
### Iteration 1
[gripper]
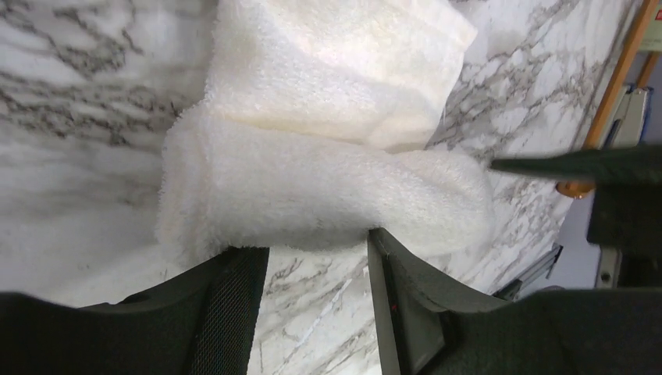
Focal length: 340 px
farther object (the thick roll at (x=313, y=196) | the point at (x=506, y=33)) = point at (x=506, y=33)
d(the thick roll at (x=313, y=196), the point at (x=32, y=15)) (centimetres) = 9.6

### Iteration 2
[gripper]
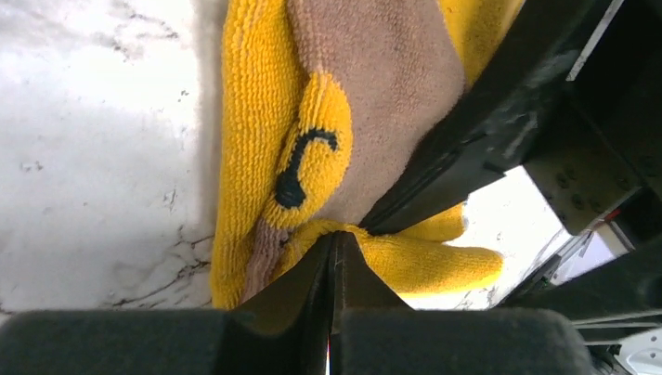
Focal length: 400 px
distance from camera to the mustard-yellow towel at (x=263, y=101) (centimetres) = 10.4
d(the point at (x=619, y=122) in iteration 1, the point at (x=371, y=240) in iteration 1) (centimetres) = 58.8
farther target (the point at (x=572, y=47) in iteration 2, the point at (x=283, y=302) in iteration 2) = point at (x=572, y=47) in iteration 2

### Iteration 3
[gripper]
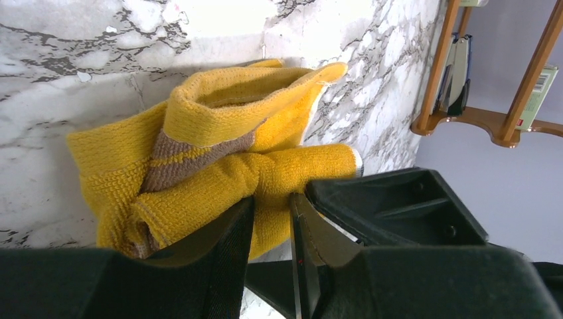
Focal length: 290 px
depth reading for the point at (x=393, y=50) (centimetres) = 33.2
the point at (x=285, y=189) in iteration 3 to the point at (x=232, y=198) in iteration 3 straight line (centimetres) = 2.9
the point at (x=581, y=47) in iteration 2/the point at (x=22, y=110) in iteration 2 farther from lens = point at (x=581, y=47) in iteration 2
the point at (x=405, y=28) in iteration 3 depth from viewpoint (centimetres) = 34.5
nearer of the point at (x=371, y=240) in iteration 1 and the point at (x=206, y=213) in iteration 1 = point at (x=206, y=213) in iteration 1
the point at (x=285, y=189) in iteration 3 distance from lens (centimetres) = 14.1
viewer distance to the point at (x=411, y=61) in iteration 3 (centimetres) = 41.8
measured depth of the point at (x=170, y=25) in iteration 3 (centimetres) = 10.9
